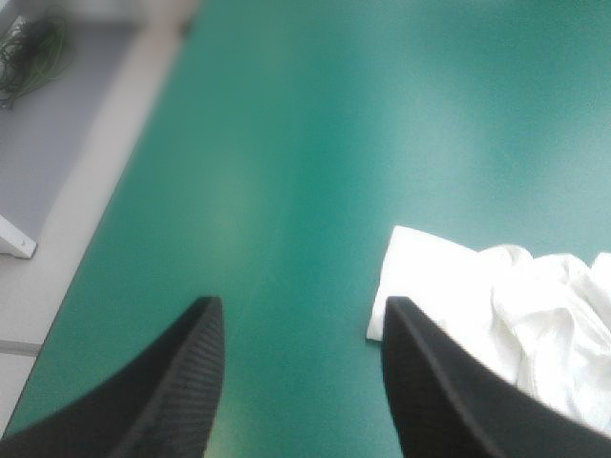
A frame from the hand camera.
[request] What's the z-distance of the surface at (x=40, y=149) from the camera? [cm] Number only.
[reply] 166.7
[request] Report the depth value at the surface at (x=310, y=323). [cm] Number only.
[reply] 41.8
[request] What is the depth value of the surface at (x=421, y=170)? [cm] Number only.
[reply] 49.5
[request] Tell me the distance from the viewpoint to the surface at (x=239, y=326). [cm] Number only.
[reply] 42.4
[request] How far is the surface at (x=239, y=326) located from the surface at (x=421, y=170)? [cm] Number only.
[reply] 24.3
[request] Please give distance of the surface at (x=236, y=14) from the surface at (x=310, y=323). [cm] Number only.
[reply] 47.5
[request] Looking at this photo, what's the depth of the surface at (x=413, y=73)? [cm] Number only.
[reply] 57.8
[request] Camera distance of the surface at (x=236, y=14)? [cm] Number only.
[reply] 68.3
